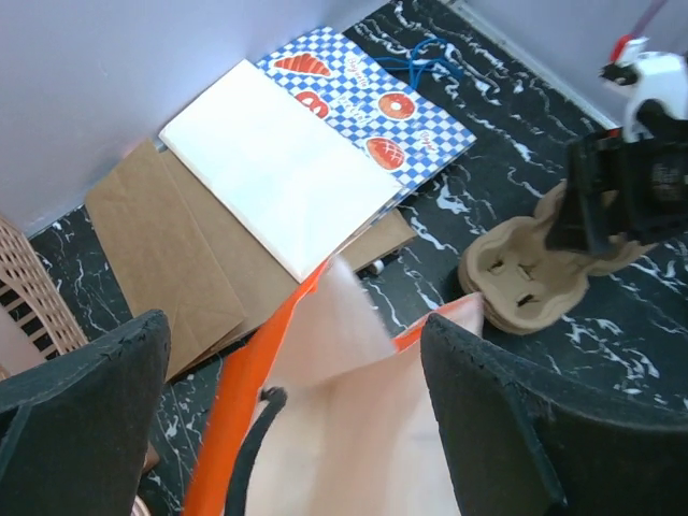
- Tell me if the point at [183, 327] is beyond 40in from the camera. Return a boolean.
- False
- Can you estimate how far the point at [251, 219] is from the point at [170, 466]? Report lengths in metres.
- Roughly 0.265m in a straight line.
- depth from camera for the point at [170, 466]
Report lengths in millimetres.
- Around 444mm.
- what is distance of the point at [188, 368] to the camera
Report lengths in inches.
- Around 17.9in.
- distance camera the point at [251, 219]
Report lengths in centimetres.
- Looks like 50.2cm.
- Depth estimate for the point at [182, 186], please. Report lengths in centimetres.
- It's roughly 52.6cm from the lens.
